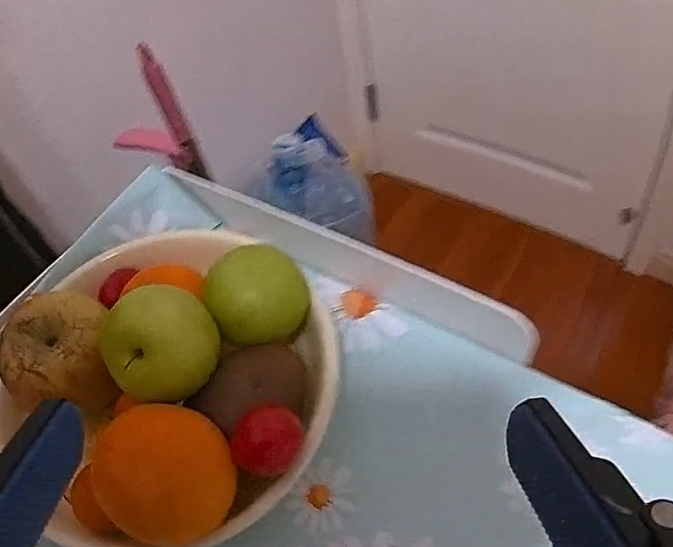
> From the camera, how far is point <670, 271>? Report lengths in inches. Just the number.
43.6
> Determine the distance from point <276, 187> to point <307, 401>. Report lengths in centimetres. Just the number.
72.8
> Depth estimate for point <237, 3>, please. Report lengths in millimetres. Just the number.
893
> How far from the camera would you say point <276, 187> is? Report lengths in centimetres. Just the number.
92.4
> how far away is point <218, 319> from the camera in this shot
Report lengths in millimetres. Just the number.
243
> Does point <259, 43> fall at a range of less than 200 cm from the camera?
Yes
